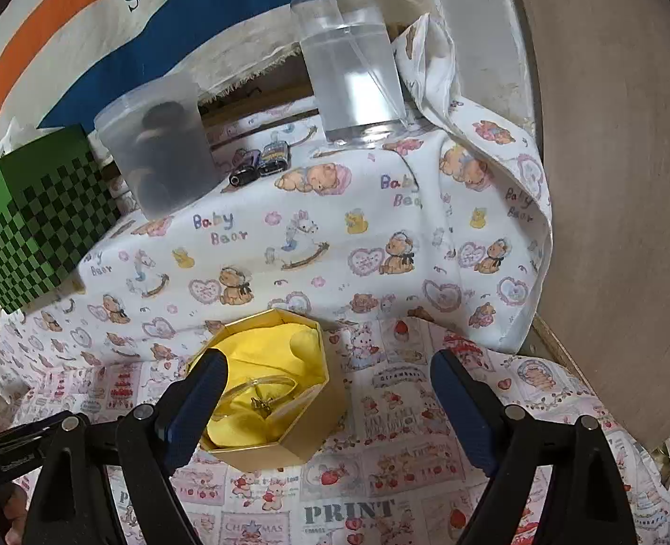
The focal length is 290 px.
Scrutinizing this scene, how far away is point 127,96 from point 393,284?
0.858 ft

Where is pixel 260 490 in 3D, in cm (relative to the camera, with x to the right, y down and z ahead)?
(-4.8, 14.4, 14.8)

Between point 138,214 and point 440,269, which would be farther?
point 138,214

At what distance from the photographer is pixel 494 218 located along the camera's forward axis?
0.683 ft

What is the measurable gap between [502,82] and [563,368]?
236 mm

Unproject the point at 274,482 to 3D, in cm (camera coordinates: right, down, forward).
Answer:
(-4.0, 13.9, 15.2)

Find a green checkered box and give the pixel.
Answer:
[41, 218]

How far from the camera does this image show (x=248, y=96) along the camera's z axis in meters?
0.30

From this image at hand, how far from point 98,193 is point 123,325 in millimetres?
150

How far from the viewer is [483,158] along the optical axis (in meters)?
0.18

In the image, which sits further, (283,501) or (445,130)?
(445,130)

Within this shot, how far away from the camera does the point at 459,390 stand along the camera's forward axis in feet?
0.27

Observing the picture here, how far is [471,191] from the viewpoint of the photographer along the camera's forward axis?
0.19 m

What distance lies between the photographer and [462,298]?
210 mm

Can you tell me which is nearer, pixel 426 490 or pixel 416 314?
pixel 426 490

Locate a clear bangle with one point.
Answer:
[259, 387]

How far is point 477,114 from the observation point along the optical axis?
0.19m

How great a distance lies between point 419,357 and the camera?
22.3cm

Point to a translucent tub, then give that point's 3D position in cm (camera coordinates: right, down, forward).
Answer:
[159,142], at (-12.9, -9.6, 17.0)

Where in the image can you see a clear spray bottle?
[348,58]

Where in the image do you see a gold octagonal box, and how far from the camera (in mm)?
(282, 450), 142 mm

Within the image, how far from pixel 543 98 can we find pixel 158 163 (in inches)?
11.31
